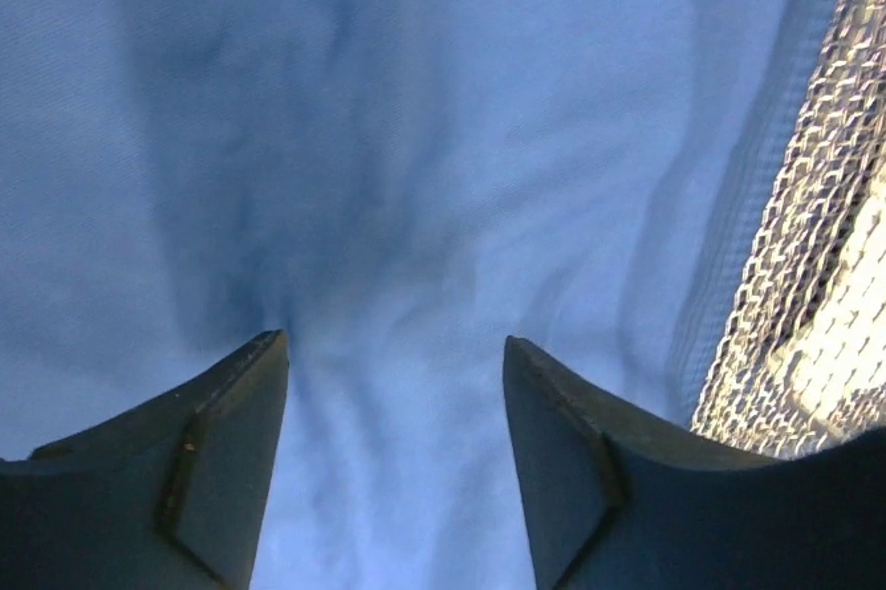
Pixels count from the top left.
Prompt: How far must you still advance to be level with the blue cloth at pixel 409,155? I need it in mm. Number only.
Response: 31

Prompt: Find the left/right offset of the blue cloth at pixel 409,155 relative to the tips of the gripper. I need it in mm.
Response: right: 4

